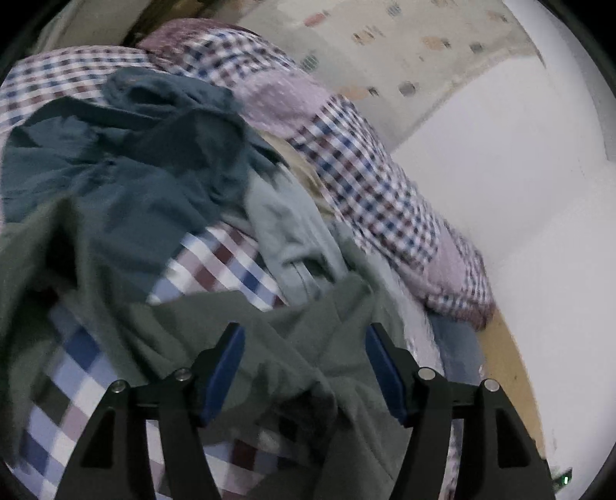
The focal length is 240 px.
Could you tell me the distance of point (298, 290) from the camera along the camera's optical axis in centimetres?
32.0

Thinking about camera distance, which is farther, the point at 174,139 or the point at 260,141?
the point at 260,141

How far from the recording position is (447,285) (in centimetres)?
83.7

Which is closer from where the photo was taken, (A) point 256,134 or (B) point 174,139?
(B) point 174,139

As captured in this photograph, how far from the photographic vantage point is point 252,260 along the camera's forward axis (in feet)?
1.033

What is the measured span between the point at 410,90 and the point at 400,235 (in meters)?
0.770

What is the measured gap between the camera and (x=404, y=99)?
0.846m

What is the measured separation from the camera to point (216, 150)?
10.12 inches

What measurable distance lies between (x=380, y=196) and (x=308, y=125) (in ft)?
1.003

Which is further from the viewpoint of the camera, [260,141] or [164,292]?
[260,141]

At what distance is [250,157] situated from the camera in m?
0.298

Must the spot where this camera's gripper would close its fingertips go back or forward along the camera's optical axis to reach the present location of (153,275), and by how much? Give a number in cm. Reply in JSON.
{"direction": "forward", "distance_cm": 5.4}

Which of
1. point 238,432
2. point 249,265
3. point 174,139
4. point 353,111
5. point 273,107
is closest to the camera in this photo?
point 238,432

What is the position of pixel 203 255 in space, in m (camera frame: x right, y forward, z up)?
(-0.111, 0.249, 0.013)

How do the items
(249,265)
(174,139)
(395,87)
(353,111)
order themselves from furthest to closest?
(395,87) → (353,111) → (249,265) → (174,139)

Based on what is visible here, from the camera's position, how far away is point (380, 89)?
2.754ft

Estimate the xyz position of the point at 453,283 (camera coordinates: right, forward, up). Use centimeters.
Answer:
(62.0, 83.3, -6.7)

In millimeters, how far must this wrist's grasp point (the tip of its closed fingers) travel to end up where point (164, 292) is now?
137

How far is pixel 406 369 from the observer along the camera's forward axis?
76mm

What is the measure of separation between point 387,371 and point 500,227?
63.23 inches

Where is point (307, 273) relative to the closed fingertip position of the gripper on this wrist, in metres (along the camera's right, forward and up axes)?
(0.007, 0.199, 0.025)

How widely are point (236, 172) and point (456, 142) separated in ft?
3.879

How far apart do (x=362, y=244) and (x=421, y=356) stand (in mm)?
403

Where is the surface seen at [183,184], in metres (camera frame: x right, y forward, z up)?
(-0.144, 0.247, 0.100)

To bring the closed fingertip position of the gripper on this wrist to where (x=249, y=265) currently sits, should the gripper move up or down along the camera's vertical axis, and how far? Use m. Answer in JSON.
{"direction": "up", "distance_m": 0.037}

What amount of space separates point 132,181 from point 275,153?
21.8cm

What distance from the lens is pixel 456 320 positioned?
0.970m
